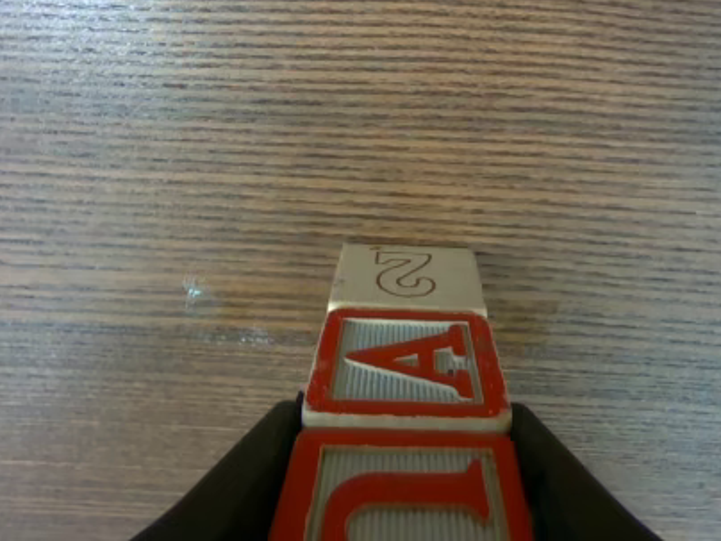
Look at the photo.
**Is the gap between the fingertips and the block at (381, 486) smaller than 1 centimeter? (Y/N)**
N.

